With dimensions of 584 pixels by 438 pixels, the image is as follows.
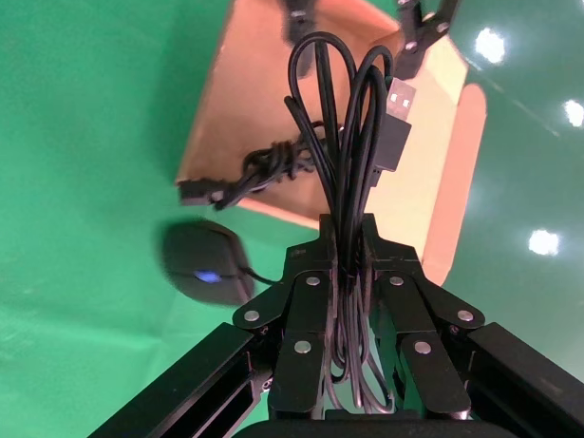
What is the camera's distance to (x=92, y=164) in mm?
359

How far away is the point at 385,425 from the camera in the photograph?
0.064 m

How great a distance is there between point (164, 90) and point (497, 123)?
474mm

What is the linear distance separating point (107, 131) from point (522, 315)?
65.4 cm

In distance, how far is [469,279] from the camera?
58.6 centimetres

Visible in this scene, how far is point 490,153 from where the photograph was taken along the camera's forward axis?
0.594 metres

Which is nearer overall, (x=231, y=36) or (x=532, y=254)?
(x=231, y=36)

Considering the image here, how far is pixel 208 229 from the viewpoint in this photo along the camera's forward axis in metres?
0.382

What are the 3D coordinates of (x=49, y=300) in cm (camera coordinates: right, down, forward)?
(-19.6, 6.7, 35.0)

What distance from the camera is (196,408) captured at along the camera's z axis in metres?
0.084

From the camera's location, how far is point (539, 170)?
2.146ft

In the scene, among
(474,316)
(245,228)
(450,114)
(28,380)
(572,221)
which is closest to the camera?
(474,316)

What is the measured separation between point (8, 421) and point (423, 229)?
0.469m

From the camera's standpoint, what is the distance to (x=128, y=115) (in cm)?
37.0

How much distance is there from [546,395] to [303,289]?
59 millimetres

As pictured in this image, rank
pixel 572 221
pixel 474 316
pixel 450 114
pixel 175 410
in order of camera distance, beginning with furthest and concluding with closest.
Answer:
pixel 572 221 → pixel 450 114 → pixel 474 316 → pixel 175 410

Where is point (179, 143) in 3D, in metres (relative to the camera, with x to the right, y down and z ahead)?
(-0.102, -0.069, 0.391)

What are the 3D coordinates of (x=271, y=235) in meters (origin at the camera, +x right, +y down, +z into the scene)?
(-0.021, 0.017, 0.437)

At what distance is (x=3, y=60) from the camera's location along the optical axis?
1.081 ft

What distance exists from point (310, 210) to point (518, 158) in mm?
390

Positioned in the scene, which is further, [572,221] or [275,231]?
[572,221]

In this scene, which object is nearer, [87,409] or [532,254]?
[87,409]

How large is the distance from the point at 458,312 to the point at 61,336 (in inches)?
13.90
